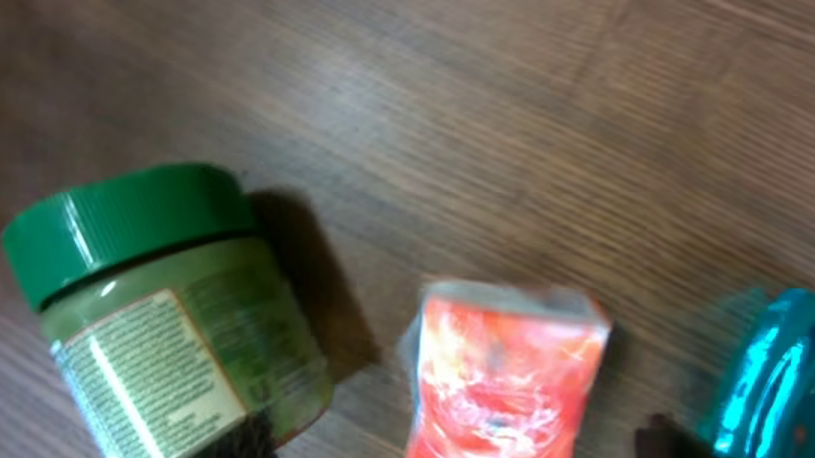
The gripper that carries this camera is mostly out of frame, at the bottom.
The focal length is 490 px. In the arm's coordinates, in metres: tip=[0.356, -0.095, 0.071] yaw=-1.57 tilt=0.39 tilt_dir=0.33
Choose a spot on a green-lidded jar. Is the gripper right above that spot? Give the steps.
Green-lidded jar: at (156, 314)
Where the gripper would land: (464, 400)
Gap right in the picture ~ -0.078 m
Gap up in the picture ~ 0.020 m
Picture right, in the arm's axes = (cos(yaw), sin(yaw)) = (cos(-1.57), sin(-1.57)) = (0.001, -1.000)
Picture up, in the arm's axes = (-sin(yaw), cos(yaw)) = (1.000, 0.001)
Move = gap right * picture right + gap up * picture up = -0.078 * (0.001, -1.000) + 0.020 * (1.000, 0.001) = (0.020, 0.078) m
New position = tip + move = (0.356, -0.095) + (0.020, 0.078) = (0.376, -0.017) m
Distance to move = sqrt(0.020**2 + 0.078**2) = 0.081 m
Lined up (within 0.02 m)? 0.081 >= 0.02, so no
